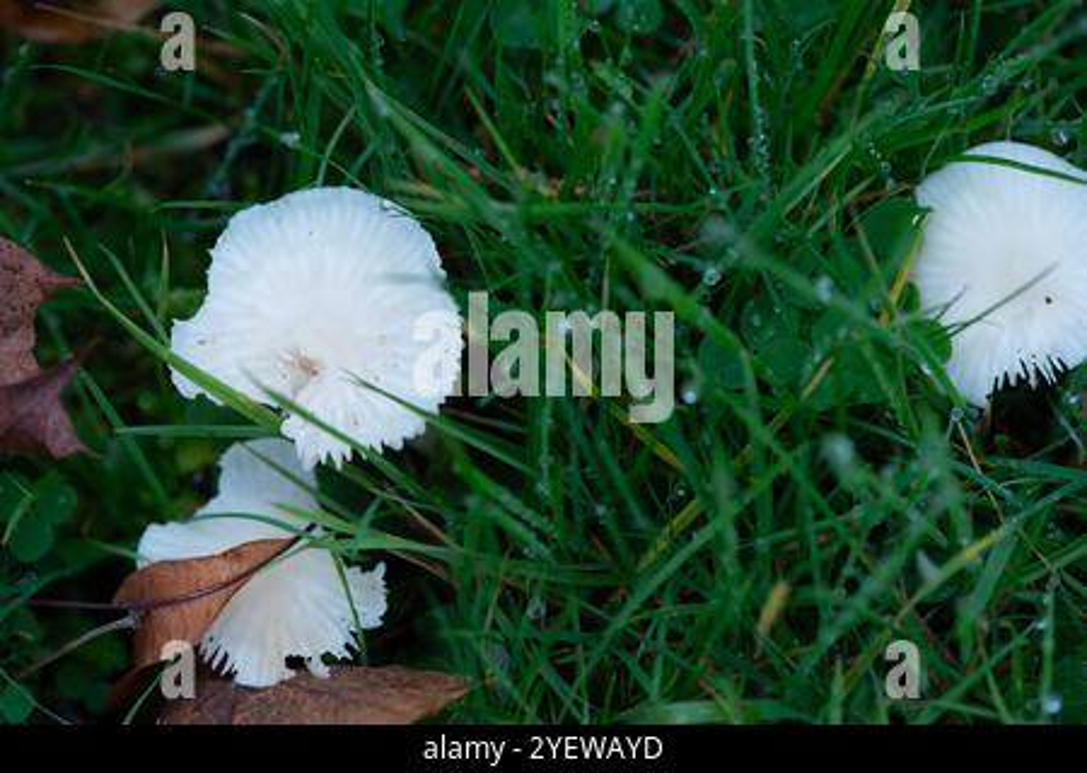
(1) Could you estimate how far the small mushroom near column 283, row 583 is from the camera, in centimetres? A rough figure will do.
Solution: 31 centimetres.
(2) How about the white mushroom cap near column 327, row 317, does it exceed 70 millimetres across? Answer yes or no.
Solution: No.
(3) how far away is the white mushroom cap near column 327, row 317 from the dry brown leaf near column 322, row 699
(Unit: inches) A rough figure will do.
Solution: 2 inches.
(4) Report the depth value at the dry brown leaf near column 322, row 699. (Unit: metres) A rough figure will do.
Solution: 0.30 metres.
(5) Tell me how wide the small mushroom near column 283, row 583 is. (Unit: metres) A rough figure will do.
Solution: 0.03 metres.
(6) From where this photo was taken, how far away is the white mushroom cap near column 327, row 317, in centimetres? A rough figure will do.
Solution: 30 centimetres.
